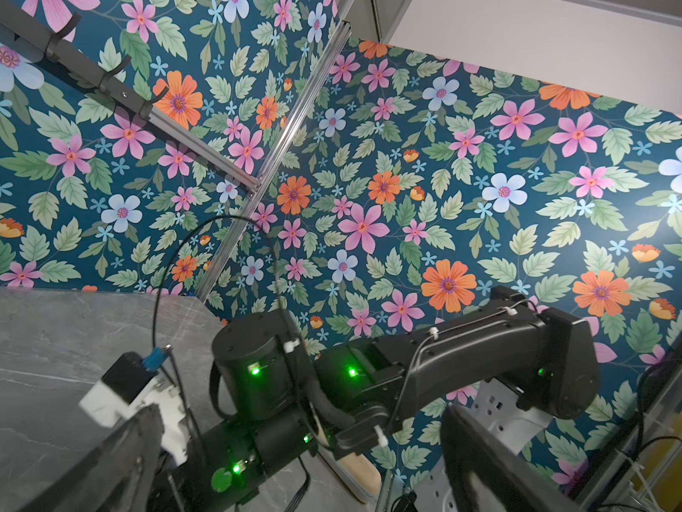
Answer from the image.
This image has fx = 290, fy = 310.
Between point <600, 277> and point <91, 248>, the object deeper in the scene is point <600, 277>.
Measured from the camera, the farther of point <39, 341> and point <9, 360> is point <39, 341>.
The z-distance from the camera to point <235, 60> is 66.1 cm.
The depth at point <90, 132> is 48.0 cm.
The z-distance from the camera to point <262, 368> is 20.8 cm.
